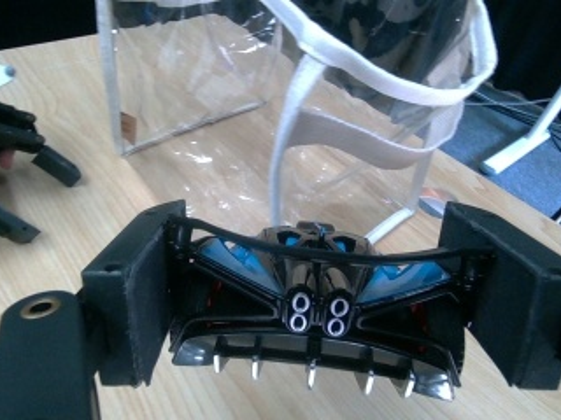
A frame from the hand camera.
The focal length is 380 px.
How far would I have to move to get from the black-and-blue toy car at pixel (x=311, y=303) to the spot at pixel (x=205, y=286) in a straight line? No need to be exact.
Around 27 millimeters.
Going by depth from the camera, is the black-and-blue toy car at pixel (x=311, y=303) the nearer one relative to the spot at pixel (x=386, y=240)?
Yes
Say the depth of the spot at pixel (x=407, y=298). No need to be exact.
The camera is 85 millimeters from the spot at pixel (x=407, y=298).
